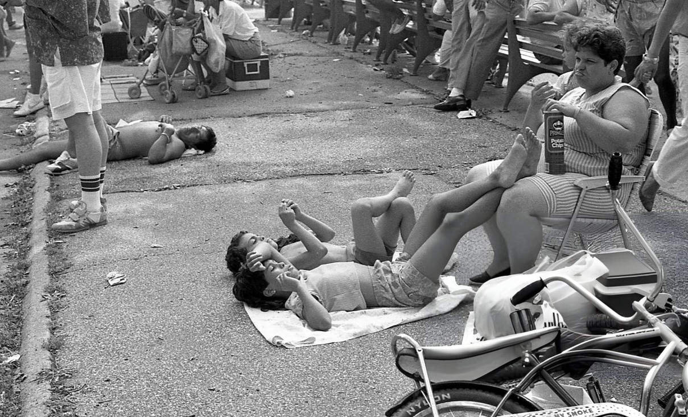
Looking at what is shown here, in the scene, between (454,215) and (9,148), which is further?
(9,148)

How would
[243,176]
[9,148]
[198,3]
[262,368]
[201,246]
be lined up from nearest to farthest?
[262,368]
[201,246]
[243,176]
[9,148]
[198,3]

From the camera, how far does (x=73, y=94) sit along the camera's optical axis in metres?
5.25

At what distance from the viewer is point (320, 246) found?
441cm

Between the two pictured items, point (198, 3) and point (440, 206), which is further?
point (198, 3)

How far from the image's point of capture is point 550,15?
26.3 ft

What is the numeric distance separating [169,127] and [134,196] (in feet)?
3.57

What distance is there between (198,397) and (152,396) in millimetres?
193

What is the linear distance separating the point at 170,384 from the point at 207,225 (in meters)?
2.10

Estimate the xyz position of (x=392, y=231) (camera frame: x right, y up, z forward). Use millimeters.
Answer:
(260, -121, 4543)

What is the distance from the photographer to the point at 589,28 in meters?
4.02

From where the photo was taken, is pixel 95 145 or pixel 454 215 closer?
pixel 454 215

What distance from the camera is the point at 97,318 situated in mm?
4224

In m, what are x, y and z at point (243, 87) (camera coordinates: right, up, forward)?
(-1.20, 1.44, 10.22)

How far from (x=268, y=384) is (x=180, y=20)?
6768mm

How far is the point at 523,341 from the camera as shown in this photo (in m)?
2.73

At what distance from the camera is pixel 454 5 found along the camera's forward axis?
30.1 feet

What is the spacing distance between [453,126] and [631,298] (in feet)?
17.0

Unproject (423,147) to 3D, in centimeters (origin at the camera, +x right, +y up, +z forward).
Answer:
(69, 53, 738)

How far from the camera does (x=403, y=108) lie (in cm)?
902

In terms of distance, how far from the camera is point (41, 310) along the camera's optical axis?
14.2 feet

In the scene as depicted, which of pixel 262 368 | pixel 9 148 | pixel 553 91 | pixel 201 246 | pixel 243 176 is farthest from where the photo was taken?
pixel 9 148

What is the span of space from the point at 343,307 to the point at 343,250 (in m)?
0.53
